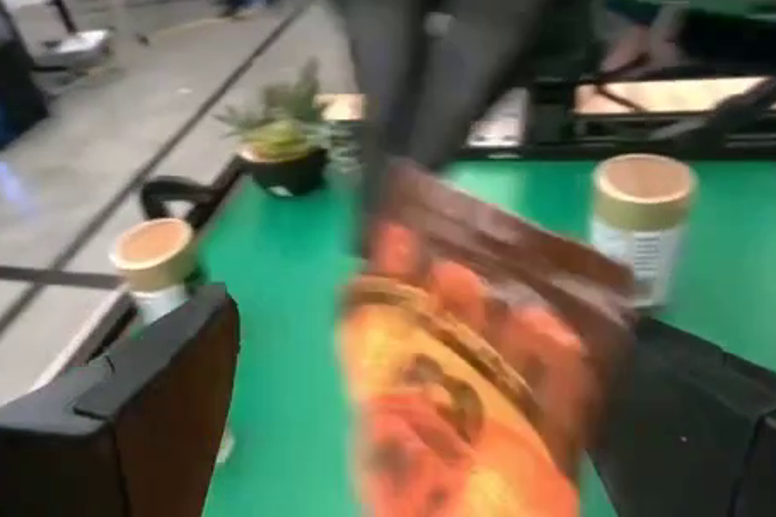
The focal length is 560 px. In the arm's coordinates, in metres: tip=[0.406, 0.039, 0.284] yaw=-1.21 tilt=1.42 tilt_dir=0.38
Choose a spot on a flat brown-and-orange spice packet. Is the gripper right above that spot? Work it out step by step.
Flat brown-and-orange spice packet: pixel (481, 364)
Where the gripper would land: (399, 368)
Offset right in the image ~ 0.016 m
Offset up in the image ~ -0.009 m
Image right, in the arm's axes = (cos(yaw), sin(yaw)) = (cos(-1.21), sin(-1.21)) = (0.353, -0.936)
Image up, in the arm's axes = (-sin(yaw), cos(yaw)) = (0.936, 0.353)
Move = offset right * image right + offset up * image up = 0.016 * (0.353, -0.936) + (-0.009) * (0.936, 0.353) = (-0.003, -0.018) m
Goal = tip + move = (0.406, 0.039) + (-0.003, -0.018) = (0.403, 0.021) m
Distance to move = sqrt((-0.003)**2 + (-0.018)**2) = 0.018 m
Lined up (within 0.02 m)? 0.018 < 0.02, so yes
